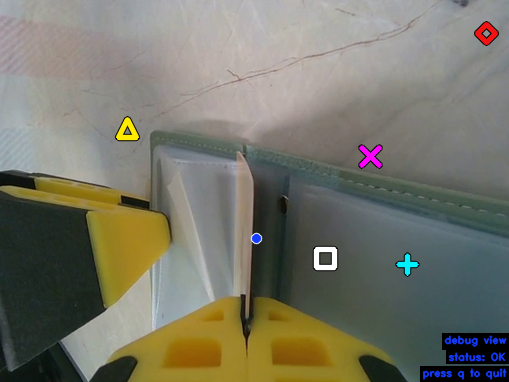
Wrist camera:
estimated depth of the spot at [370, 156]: 9.7 centimeters
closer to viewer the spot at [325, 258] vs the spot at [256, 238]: the spot at [325, 258]
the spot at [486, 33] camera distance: 7.5 centimeters
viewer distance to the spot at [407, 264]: 9.2 centimeters
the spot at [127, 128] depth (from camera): 19.3 centimeters
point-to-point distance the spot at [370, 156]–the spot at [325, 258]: 3.4 centimeters
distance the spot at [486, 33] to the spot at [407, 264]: 5.6 centimeters
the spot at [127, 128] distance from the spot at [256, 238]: 10.8 centimeters
